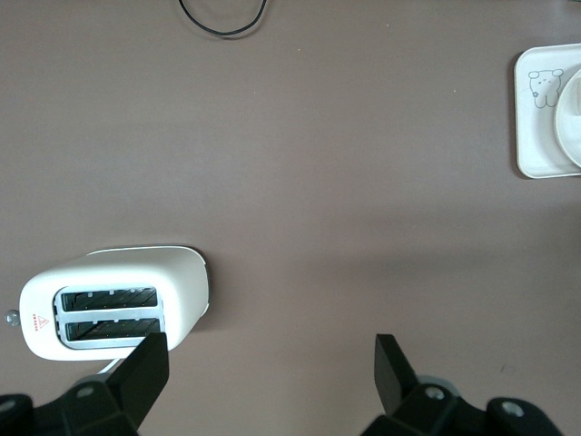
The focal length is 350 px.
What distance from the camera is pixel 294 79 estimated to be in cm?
59.9

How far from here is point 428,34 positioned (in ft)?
1.95

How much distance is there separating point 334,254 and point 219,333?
25.3 centimetres

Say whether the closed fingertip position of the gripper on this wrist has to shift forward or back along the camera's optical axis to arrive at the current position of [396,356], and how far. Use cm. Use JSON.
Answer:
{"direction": "back", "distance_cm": 3.7}

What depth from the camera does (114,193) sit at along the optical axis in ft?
2.01

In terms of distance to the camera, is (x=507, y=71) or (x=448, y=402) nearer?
(x=448, y=402)

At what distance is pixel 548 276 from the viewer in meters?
0.64

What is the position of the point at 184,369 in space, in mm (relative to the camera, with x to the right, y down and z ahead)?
(-199, 270, 642)

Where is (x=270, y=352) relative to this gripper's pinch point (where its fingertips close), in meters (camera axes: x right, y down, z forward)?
(-0.031, 0.177, 0.477)

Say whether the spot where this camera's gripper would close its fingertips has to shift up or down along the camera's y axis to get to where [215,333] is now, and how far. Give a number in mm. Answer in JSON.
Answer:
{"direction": "down", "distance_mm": 141}

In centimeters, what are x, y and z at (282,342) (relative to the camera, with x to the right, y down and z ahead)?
(-1.9, 22.0, 64.0)

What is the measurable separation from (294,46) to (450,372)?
64.9cm

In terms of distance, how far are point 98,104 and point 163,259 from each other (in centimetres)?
30.2

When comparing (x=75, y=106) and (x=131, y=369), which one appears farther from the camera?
(x=75, y=106)

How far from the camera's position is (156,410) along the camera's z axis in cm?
64.8

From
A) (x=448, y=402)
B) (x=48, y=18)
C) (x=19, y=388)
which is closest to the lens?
(x=448, y=402)

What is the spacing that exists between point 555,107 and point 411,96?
25.3 centimetres

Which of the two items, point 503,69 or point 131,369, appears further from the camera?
point 503,69

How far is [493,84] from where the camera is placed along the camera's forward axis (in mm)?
604

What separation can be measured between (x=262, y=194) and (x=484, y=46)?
458mm

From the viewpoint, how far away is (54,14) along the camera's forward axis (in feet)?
1.92

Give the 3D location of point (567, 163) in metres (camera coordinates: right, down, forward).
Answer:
(0.485, -0.104, 0.616)

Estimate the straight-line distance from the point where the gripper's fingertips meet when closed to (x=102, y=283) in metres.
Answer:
0.39

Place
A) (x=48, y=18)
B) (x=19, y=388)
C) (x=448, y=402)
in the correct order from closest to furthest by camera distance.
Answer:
1. (x=448, y=402)
2. (x=48, y=18)
3. (x=19, y=388)

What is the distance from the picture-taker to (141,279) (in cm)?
46.2

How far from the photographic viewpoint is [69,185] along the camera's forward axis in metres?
0.61

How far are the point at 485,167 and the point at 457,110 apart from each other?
0.368 ft
